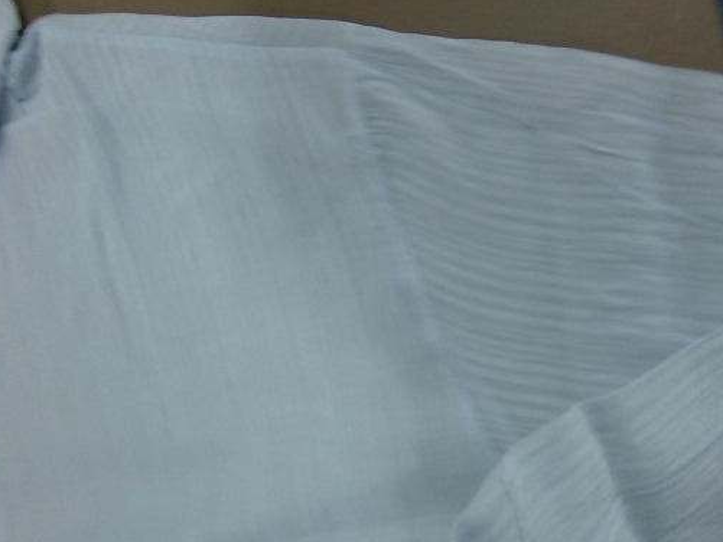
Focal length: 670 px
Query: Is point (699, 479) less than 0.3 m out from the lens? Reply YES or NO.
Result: YES
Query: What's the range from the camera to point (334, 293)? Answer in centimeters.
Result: 27.5 cm
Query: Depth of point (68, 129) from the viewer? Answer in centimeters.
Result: 32.2 cm
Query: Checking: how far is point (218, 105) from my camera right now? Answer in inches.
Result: 11.6 in
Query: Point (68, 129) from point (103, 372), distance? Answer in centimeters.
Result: 11.5 cm
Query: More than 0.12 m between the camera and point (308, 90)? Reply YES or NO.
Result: YES
